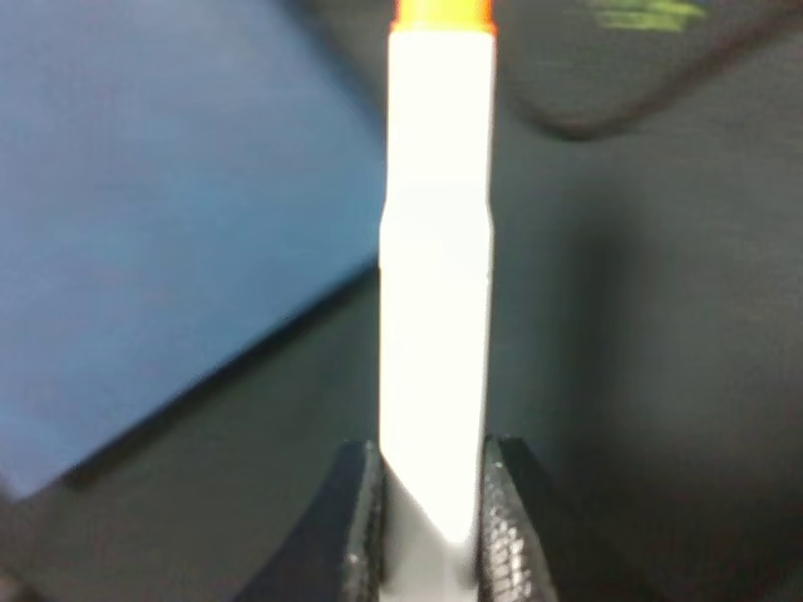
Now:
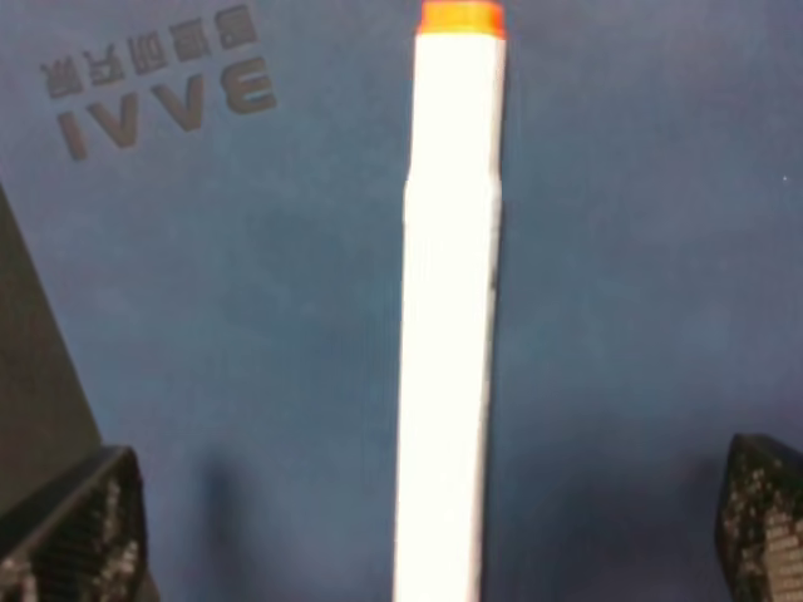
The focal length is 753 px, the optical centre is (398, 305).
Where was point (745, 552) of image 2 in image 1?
on the gripper
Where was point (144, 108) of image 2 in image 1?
out of view
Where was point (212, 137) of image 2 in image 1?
out of view
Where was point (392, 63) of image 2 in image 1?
out of view
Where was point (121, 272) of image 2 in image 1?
out of view
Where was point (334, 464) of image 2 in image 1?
out of view
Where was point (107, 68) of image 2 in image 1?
out of view
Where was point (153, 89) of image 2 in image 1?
out of view
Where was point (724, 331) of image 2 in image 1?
out of view
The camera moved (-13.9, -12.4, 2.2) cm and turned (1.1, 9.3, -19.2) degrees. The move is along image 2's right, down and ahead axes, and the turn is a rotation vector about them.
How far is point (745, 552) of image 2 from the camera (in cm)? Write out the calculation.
In image 1: it moves with the camera, so can't triangulate
Depth ≈ 12.1 cm
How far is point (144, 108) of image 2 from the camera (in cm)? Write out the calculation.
In image 1: out of view, so can't triangulate
Depth ≈ 14.5 cm
